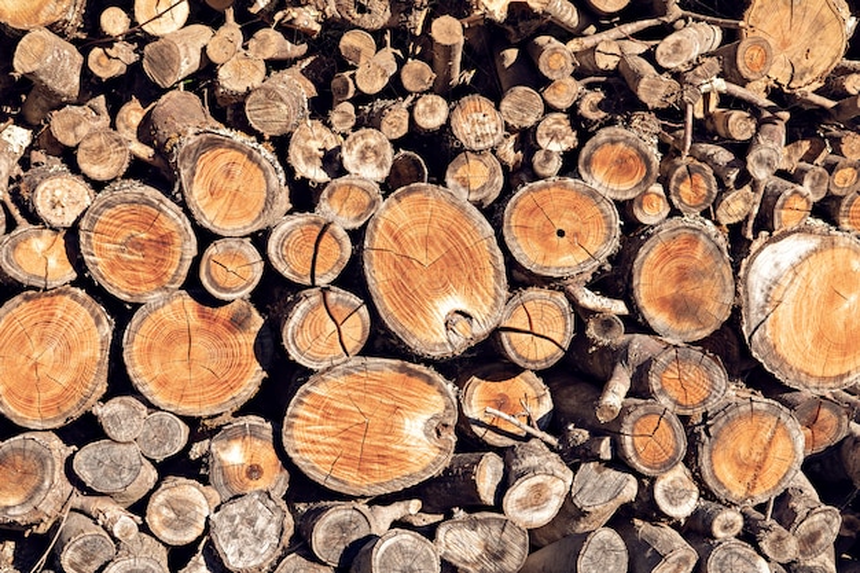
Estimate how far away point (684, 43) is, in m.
4.94
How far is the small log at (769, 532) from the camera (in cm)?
442.2
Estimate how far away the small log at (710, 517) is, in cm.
435.5
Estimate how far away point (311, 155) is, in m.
4.59
